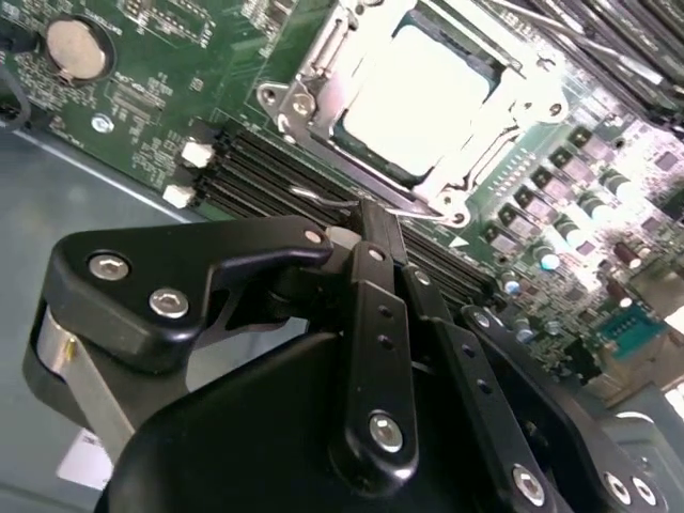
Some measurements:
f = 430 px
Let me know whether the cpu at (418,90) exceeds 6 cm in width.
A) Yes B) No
B
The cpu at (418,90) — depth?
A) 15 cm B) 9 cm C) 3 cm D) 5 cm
A
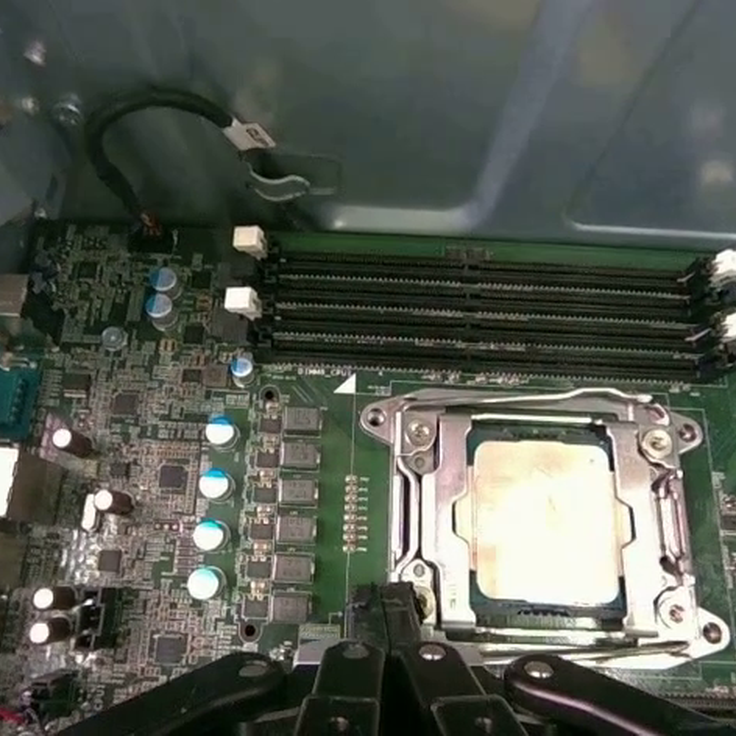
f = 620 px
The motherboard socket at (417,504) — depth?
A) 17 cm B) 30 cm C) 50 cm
A
